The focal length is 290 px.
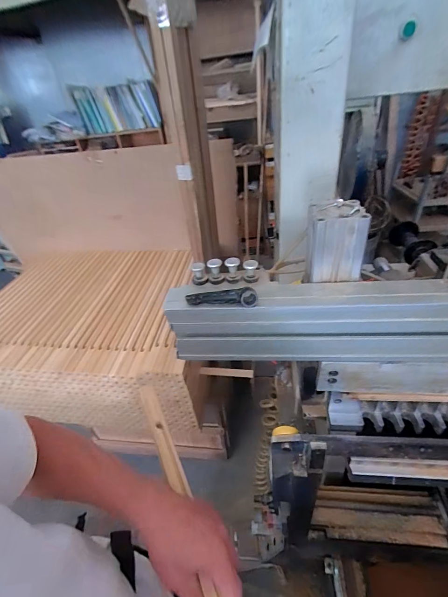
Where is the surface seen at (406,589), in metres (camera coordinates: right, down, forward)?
(0.733, 1.171, 1.179)

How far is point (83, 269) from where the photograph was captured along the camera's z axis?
1290mm

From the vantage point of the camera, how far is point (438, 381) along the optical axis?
42.0cm

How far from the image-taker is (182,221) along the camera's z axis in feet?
4.098

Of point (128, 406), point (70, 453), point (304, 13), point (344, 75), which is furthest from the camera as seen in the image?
point (128, 406)

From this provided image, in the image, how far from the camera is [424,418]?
20.74 inches

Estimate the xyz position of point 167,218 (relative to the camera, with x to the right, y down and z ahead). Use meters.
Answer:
(-0.246, -0.347, 1.270)

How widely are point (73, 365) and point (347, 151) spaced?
6.748 ft

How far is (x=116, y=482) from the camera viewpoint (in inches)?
13.54

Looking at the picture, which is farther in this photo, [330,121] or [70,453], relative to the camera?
[330,121]

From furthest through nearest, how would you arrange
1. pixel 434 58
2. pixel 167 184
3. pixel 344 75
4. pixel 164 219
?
pixel 164 219 > pixel 167 184 > pixel 434 58 > pixel 344 75

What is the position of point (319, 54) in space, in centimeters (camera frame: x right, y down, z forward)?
(15.9, -40.7, 48.9)

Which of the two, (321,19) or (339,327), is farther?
(321,19)

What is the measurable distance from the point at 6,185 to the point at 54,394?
3.613ft

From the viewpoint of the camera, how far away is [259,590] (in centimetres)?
108.7

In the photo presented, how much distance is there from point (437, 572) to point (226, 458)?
0.936 m

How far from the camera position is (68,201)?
1.364 metres

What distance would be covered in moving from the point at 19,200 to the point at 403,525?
6.283 feet

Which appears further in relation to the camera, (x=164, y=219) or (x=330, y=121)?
(x=164, y=219)

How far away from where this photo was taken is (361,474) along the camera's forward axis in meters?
0.583

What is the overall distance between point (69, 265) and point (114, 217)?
30.2 cm

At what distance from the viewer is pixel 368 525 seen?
2.506 ft

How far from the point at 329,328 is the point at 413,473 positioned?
42.6cm
